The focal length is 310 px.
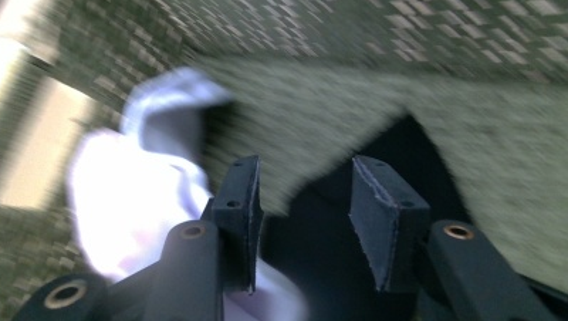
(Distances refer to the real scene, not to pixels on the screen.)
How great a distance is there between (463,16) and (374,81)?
6.5cm

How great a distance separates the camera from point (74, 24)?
186mm

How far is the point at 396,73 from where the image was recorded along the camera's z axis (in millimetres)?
206

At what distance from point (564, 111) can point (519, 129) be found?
23mm

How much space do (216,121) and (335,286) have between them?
0.495 ft

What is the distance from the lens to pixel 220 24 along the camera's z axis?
233mm

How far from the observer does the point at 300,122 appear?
22.2 cm

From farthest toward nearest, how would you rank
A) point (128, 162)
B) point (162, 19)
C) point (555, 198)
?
point (162, 19) > point (128, 162) > point (555, 198)

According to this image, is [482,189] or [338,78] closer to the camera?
[482,189]

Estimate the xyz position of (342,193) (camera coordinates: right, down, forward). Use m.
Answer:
(0.037, 0.021, 0.194)

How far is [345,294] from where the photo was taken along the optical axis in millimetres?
177

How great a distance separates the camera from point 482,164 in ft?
0.575

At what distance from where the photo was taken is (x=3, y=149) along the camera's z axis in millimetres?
167

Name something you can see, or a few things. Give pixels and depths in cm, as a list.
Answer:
- black cloth [348, 276]: 17.9 cm

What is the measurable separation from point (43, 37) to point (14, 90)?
0.111 feet

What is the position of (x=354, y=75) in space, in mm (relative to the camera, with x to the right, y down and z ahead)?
(49, -59, 217)

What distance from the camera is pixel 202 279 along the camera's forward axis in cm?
5.6

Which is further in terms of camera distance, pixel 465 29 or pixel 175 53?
pixel 175 53
